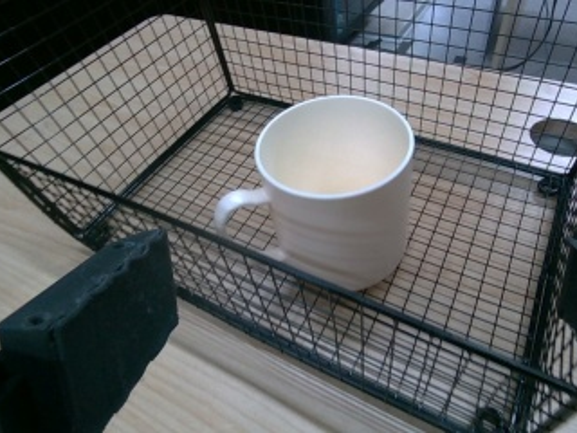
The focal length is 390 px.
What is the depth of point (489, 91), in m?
0.378
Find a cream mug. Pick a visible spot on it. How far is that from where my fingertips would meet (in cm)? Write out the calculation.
Where the fingertips would meet: pixel (363, 239), depth ~ 11.2 cm
Cream mug: pixel (334, 145), depth ~ 25.0 cm
Ahead = object depth - fingertip depth = 25.0 - 11.2 = 13.8 cm
Right of the fingertips ~ -0.8 cm
Down from the fingertips ~ -5.2 cm
Total distance = sqrt(ahead**2 + right**2 + down**2) = sqrt(13.8**2 + (-0.8)**2 + (-5.2)**2) = 14.8 cm
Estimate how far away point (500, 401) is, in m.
0.202
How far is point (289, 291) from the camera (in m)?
0.259
